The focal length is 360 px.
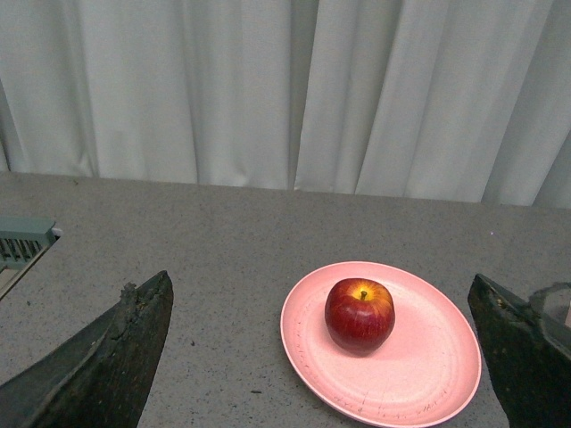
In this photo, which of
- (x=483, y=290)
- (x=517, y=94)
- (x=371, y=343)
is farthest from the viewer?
(x=517, y=94)

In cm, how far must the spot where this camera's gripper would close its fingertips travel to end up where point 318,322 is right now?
35.6

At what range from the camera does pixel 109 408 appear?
0.231ft

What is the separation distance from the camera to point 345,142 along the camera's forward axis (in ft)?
2.240

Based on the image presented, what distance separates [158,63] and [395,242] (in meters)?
0.507

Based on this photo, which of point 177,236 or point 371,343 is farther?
point 177,236

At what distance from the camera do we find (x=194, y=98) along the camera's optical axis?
0.645 m

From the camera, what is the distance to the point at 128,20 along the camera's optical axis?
570mm

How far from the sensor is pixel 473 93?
621 millimetres

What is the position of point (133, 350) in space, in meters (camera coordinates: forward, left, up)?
(0.077, 0.033, -0.029)

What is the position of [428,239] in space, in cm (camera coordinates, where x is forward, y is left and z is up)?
(62.0, -25.1, -3.4)

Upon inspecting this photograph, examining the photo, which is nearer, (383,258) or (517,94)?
(383,258)

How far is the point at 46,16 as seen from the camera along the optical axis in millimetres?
583

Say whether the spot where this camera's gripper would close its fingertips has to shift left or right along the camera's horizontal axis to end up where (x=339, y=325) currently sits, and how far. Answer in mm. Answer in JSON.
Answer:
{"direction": "right", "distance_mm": 48}

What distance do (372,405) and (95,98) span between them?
2.167 feet

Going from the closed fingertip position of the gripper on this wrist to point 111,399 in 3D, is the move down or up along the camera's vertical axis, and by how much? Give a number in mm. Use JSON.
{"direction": "down", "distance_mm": 18}

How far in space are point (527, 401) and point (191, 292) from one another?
0.441 m

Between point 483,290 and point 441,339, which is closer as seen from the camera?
point 483,290

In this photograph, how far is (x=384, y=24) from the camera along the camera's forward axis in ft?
1.876

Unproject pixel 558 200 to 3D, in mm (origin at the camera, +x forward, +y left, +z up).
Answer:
(748, -579, 42)

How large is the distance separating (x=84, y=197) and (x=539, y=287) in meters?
0.785

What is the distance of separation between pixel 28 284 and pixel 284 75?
500 mm

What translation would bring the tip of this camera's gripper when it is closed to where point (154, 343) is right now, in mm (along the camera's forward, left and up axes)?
(-15, 42, -12)

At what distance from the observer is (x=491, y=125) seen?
65.5 cm

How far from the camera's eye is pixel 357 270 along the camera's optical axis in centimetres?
50.1

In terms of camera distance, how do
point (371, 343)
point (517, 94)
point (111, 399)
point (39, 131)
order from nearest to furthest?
point (111, 399) → point (371, 343) → point (517, 94) → point (39, 131)

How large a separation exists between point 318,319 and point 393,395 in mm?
119
